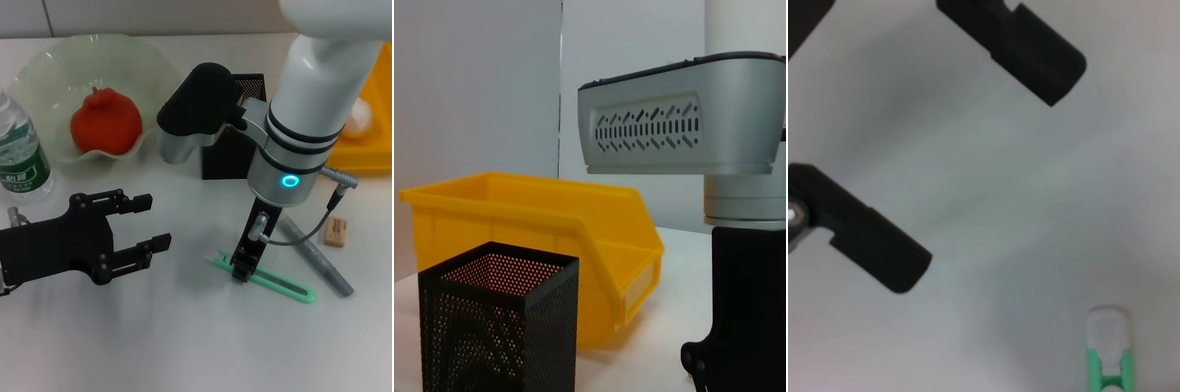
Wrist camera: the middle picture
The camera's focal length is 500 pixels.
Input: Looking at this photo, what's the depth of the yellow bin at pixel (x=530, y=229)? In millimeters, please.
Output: 411 millimeters
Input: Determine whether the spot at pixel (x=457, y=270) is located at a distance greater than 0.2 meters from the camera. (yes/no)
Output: Yes
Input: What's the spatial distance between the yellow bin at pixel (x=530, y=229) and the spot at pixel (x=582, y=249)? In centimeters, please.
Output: 4.8 centimeters
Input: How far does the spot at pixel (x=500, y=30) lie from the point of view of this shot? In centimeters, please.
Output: 69.6 centimeters
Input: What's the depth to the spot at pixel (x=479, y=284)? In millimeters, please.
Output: 347 millimeters
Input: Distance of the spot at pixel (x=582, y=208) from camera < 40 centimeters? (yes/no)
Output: No
